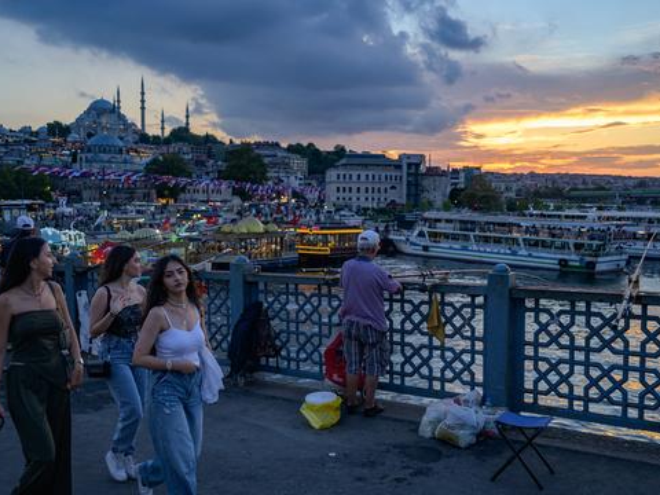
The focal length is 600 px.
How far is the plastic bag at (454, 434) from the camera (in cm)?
506.6
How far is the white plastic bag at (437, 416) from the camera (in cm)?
529.7
